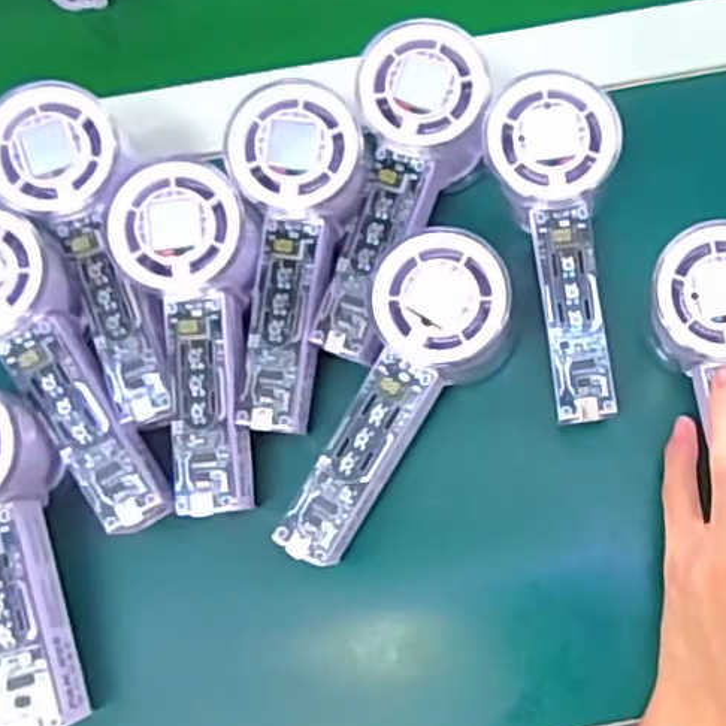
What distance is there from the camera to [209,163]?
1.266 feet

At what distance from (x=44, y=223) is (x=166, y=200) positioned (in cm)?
5.8

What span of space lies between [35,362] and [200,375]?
67 millimetres

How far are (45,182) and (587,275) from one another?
235 mm

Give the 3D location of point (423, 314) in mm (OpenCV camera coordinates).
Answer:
(26, -19, 352)

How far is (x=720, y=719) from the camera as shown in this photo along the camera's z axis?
29.9 centimetres

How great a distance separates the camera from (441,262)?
1.159 feet

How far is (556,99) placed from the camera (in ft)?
1.18

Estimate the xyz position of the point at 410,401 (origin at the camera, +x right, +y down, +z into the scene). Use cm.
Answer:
(2.1, 1.7, 36.1)

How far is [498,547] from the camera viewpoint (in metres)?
0.38

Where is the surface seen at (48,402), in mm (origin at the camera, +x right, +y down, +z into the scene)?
(-127, 18, 393)

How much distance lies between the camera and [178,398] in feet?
1.27

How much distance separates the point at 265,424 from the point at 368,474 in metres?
0.05

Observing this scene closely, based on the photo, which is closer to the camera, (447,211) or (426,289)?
(426,289)

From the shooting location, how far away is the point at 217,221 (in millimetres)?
383

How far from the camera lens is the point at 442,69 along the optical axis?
37.8cm

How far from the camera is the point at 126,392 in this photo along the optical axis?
0.39 metres

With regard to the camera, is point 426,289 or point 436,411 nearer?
point 426,289

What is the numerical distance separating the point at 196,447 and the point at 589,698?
0.663 ft
